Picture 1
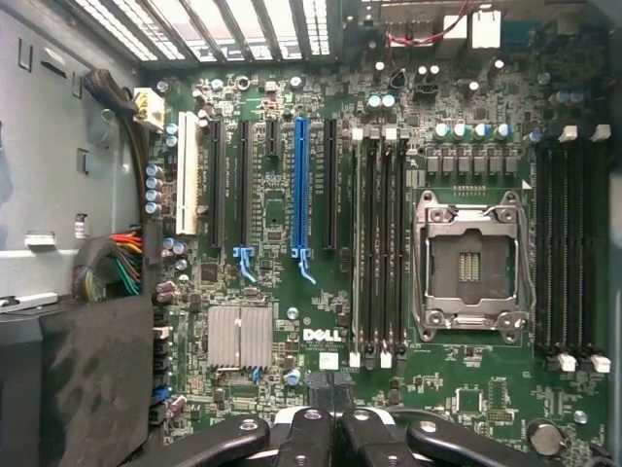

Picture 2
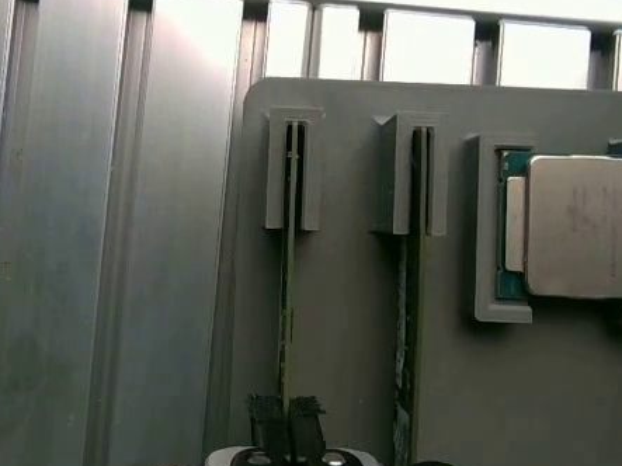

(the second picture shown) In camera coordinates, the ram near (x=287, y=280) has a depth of 15 centimetres.
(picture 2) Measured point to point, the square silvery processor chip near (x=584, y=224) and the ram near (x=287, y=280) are 9 centimetres apart.
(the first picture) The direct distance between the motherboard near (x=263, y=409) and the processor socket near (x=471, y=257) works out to 18 centimetres.
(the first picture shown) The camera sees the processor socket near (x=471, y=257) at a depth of 26 centimetres.
